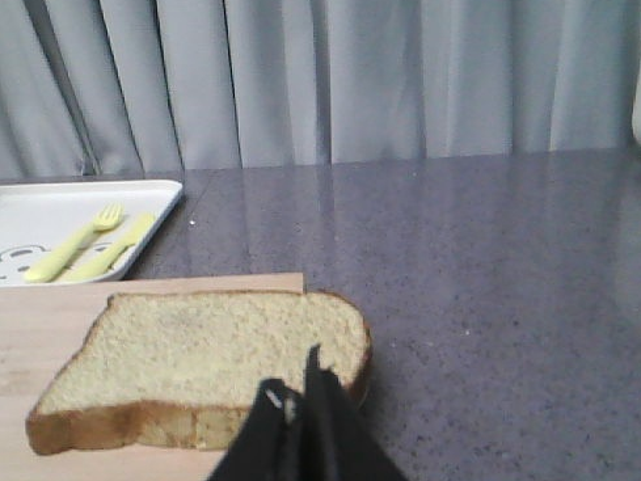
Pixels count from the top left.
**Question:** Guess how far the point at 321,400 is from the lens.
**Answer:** 0.100 m

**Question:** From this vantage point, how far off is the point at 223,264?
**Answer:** 0.493 m

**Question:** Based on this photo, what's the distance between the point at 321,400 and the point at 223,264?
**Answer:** 0.400 m

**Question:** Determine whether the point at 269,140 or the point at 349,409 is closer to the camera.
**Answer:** the point at 349,409

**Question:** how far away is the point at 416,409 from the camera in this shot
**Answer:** 0.308 m

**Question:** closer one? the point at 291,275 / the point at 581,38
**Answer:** the point at 291,275

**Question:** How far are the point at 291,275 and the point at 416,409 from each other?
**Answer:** 0.141 m

